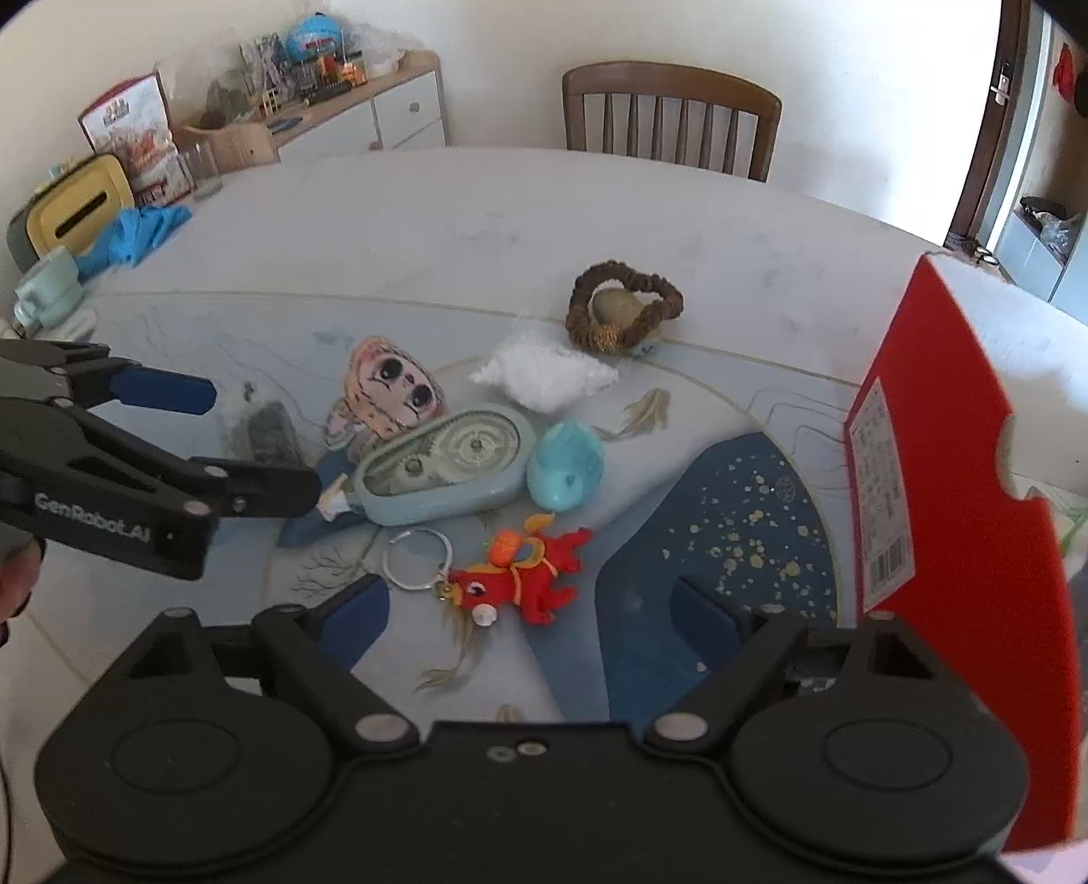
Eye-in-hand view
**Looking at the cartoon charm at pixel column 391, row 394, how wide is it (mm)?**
Roughly 50 mm

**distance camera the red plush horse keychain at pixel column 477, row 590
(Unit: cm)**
Roughly 18.5 cm

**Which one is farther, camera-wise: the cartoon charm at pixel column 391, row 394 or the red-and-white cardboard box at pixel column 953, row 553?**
The cartoon charm

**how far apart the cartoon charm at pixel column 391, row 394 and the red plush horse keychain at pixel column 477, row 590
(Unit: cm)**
Roughly 9.5 cm

